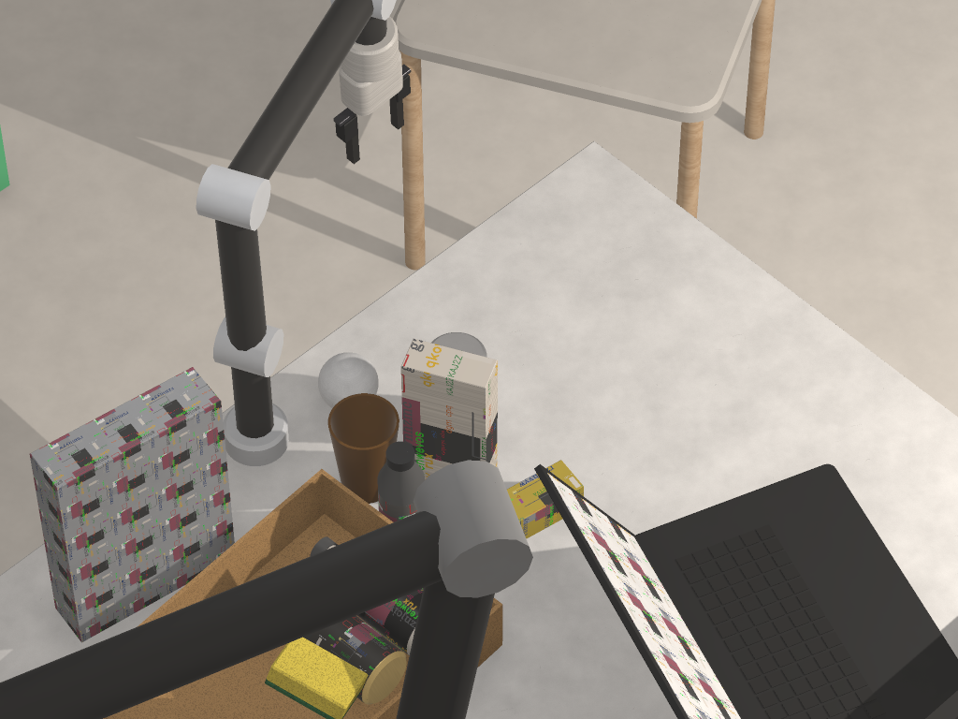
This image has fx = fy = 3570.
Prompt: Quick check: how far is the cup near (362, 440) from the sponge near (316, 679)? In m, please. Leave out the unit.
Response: 0.35

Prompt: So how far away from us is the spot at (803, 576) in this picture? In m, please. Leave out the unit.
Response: 3.79

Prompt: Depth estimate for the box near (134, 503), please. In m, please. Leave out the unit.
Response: 3.64

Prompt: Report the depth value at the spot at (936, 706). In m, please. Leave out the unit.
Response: 3.69

